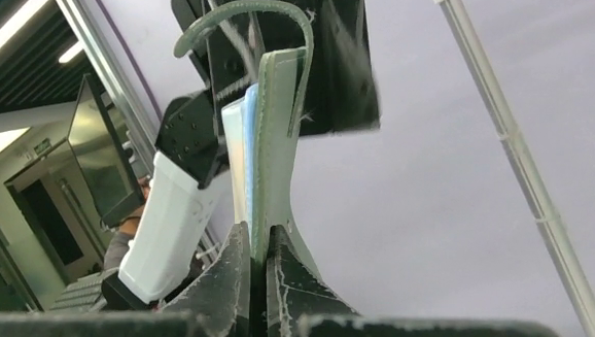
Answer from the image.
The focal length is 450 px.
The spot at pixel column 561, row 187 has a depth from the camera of 0.606 m.
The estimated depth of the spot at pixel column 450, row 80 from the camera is 0.611 m.
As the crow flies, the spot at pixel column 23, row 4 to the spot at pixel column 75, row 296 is 2.814 m.
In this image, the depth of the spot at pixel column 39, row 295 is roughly 4.987 m.
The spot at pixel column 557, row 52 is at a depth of 0.567 m.
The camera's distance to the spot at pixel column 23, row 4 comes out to 2.822 m.
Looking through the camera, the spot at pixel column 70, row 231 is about 5.166 m away.
